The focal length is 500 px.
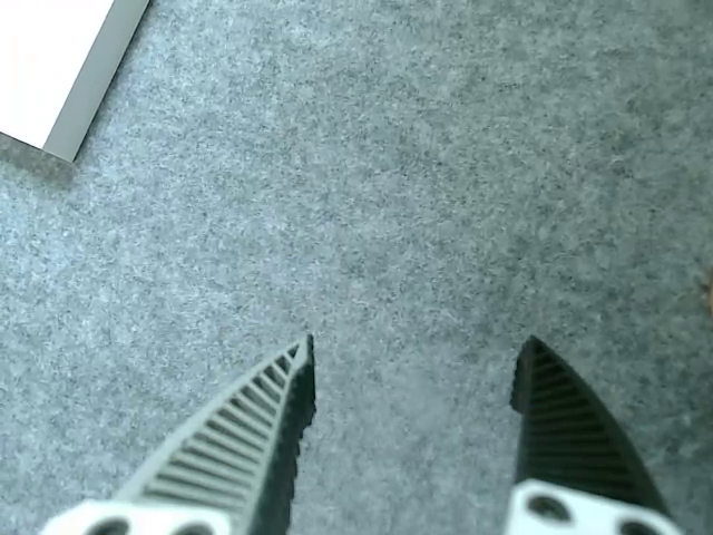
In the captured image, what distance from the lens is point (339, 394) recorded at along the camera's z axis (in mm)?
226

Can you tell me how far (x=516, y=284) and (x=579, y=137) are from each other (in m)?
0.07

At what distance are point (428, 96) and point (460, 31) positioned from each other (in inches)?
1.36

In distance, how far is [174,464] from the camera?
0.09m

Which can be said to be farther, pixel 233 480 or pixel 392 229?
pixel 392 229

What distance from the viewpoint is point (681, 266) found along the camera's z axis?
20.9 centimetres

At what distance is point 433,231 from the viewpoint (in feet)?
0.75

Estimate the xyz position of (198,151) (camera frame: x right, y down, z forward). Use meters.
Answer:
(-0.078, -0.059, 0.253)

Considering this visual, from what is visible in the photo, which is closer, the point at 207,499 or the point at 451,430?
the point at 207,499

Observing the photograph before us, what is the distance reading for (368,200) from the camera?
0.23m

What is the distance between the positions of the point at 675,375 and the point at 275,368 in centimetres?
17.4

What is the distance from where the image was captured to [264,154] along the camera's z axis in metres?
0.25

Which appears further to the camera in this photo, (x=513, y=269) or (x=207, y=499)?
(x=513, y=269)

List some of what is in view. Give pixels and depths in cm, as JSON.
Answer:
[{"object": "white panel", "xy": [51, 62], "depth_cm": 25.2}]

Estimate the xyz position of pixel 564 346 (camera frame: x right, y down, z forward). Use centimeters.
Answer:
(8.8, 3.3, 21.3)

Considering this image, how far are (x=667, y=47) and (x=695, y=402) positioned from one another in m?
0.15

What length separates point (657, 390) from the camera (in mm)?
205

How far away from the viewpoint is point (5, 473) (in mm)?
246
